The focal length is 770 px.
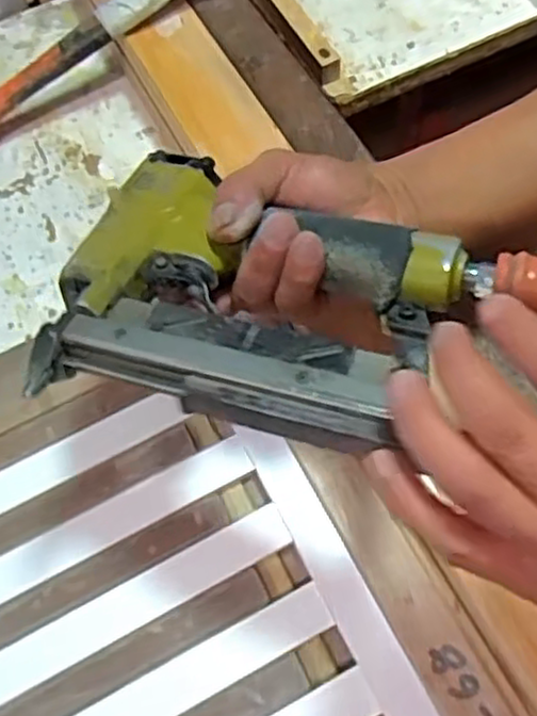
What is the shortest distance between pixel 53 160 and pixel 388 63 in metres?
0.290

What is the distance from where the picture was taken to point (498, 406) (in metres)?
0.236

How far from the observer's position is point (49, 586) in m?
0.437

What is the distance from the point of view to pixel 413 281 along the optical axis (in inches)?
13.14

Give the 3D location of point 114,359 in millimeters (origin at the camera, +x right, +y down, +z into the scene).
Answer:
(-65, -1, 322)

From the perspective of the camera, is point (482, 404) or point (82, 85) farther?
point (82, 85)

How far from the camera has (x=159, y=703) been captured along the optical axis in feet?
1.348

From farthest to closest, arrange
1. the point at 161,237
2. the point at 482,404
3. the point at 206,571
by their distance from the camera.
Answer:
the point at 206,571 → the point at 161,237 → the point at 482,404

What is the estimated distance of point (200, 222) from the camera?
357mm

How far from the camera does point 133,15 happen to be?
0.549 m

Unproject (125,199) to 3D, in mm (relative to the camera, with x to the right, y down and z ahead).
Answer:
(-71, -79, 369)

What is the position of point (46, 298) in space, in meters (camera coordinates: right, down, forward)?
(-0.160, -0.045, 0.546)

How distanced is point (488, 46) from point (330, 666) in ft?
1.667

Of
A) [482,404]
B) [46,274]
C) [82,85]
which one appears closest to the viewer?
[482,404]

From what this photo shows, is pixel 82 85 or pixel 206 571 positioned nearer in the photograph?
pixel 206 571

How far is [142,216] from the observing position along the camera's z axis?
362mm

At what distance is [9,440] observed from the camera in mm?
470

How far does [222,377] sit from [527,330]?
116 mm

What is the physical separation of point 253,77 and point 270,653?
0.378 metres

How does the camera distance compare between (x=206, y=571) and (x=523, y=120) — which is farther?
(x=206, y=571)

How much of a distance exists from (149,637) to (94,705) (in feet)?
0.135

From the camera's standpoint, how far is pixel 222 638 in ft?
1.383

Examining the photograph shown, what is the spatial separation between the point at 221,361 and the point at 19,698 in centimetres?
23.1
